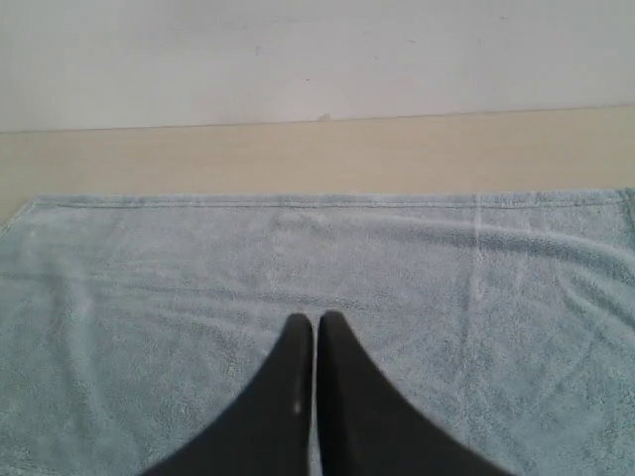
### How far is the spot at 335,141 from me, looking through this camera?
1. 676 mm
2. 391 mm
1

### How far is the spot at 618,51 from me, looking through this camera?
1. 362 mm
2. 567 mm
2

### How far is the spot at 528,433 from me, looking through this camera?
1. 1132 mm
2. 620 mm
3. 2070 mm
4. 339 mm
4

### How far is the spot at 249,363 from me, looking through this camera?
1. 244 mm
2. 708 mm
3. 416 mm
3

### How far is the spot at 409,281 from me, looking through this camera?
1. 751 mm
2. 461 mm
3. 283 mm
2

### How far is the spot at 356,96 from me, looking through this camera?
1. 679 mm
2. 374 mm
1

